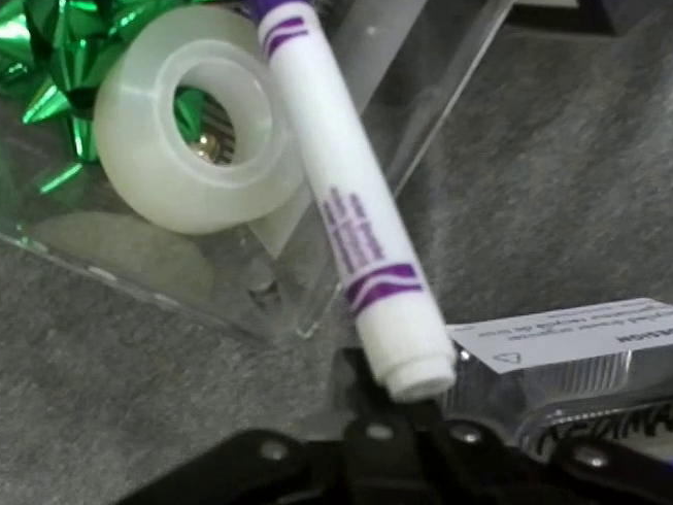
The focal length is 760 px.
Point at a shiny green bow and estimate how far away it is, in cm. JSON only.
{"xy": [73, 27], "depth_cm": 18.7}
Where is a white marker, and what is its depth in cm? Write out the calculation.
Location: (346, 171)
Opposite edges: (306, 180), (374, 155)
Size in pixels = √((374 − 306)² + (180 − 155)²) = 72 px
True size ≈ 1.5 cm
Depth = focal length × true size ÷ size in pixels = 760 × 1.5 ÷ 72 = 15.8 cm
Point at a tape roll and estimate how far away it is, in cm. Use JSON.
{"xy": [135, 130], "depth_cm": 18.4}
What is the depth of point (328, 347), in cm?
26.5
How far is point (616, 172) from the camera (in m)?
0.26
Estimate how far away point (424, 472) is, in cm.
12.1
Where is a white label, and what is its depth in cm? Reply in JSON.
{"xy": [599, 330], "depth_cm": 24.4}
